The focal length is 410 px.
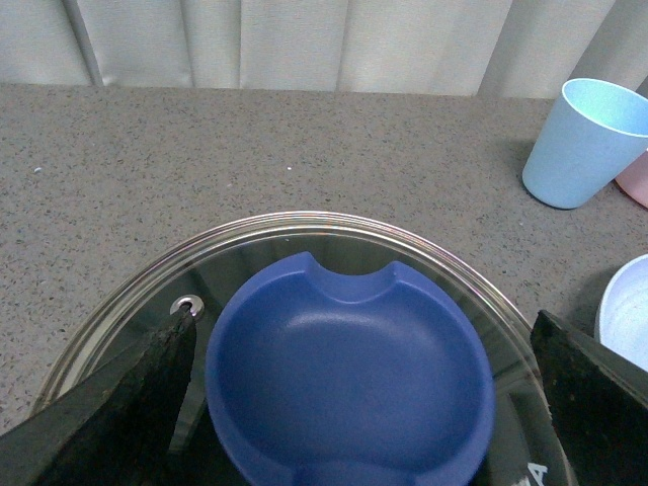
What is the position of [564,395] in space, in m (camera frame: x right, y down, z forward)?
(0.052, 0.032, 0.086)

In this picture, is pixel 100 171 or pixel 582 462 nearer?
pixel 582 462

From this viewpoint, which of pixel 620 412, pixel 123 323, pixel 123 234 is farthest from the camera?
pixel 123 234

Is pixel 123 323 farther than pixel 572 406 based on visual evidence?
Yes

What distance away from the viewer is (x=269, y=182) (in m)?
0.31

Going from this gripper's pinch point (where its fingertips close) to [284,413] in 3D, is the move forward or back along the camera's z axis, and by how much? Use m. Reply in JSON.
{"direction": "back", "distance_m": 0.021}

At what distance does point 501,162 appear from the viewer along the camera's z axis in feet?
1.21

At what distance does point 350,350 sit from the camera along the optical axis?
9.0cm

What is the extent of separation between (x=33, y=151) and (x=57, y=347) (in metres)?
0.17

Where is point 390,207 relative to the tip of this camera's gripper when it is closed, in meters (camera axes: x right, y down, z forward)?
(0.041, -0.051, 0.209)

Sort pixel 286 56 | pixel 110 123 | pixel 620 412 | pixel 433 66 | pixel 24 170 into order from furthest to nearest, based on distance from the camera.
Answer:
pixel 433 66 → pixel 286 56 → pixel 110 123 → pixel 24 170 → pixel 620 412

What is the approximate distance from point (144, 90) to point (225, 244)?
0.29 metres

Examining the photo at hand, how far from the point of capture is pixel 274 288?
0.09 meters

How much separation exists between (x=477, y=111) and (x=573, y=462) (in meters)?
0.41

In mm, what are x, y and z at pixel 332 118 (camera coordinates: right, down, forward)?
(9, -122, 379)

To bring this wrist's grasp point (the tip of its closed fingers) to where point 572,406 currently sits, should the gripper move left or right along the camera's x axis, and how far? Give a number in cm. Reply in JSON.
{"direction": "right", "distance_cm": 4.2}

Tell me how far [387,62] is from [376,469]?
0.40 m

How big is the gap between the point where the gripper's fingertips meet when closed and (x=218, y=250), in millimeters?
73

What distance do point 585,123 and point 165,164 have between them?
1.009 ft

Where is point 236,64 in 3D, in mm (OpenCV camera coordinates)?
(-82, -174, 378)

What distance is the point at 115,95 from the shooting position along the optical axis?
35.9cm

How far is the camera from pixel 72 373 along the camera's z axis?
12.0 centimetres

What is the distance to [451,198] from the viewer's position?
12.88 inches

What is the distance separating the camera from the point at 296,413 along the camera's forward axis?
0.267ft

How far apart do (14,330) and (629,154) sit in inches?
15.88

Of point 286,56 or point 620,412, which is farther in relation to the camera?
point 286,56

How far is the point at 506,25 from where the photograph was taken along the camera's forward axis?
16.36 inches
